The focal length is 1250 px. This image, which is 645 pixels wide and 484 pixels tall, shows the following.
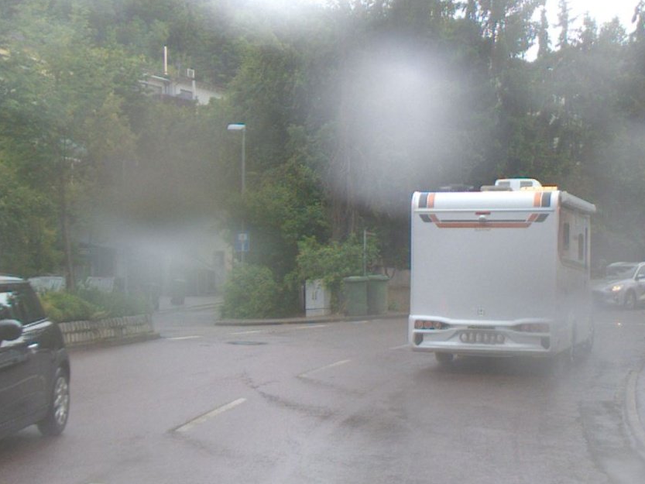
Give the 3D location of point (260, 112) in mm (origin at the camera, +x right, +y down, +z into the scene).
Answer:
(-2928, -5848, 59313)

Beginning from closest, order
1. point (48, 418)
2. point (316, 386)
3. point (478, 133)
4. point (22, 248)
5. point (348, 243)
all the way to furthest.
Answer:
point (48, 418) → point (316, 386) → point (348, 243) → point (478, 133) → point (22, 248)

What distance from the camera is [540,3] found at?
44028mm

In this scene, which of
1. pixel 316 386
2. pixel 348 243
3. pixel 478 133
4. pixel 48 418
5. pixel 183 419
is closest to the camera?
pixel 48 418

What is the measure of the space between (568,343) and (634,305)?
22541 millimetres

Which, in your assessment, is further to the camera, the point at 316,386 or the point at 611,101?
the point at 611,101

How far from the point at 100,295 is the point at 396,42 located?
65.8 ft

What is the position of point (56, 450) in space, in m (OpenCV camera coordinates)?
(-2.21, 1.65, 10.34)

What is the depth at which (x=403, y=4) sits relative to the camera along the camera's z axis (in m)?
40.3

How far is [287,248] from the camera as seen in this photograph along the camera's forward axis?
42131 mm

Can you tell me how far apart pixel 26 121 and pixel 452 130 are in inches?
813

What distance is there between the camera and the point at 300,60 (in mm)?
61263

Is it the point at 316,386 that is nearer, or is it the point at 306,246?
the point at 316,386

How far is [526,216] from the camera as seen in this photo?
1758cm

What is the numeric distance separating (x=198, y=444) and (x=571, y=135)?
38.2 m

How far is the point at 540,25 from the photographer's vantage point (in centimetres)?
4367

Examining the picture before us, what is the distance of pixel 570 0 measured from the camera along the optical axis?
4903 centimetres

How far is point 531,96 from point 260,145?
1845 centimetres

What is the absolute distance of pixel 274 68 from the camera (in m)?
60.4

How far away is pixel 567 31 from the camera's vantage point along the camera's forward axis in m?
48.7

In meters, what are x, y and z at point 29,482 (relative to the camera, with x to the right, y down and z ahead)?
(-2.09, 1.63, 8.85)

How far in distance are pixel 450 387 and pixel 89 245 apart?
45969 mm

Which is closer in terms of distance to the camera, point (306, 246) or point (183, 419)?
point (183, 419)
